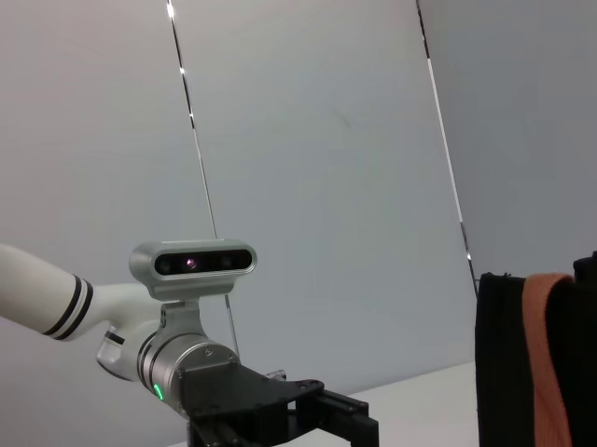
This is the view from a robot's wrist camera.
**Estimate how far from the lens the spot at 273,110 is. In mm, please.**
897

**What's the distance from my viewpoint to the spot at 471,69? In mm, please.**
875

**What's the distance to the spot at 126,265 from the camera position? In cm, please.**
82.4

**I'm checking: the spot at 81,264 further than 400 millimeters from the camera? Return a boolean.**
True

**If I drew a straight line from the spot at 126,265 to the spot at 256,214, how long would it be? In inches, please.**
8.1

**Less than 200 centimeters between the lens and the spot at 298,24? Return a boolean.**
True

